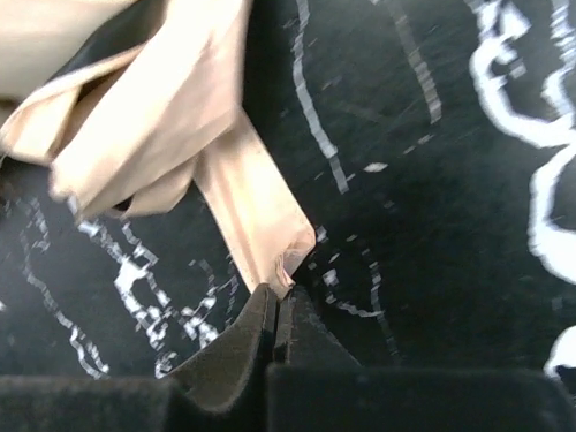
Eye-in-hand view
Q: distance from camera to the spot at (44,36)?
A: 10.8 cm.
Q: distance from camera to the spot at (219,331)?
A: 16.8 cm.
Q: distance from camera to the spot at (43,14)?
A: 10.5 cm.
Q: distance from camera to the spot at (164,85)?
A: 10.4 cm.
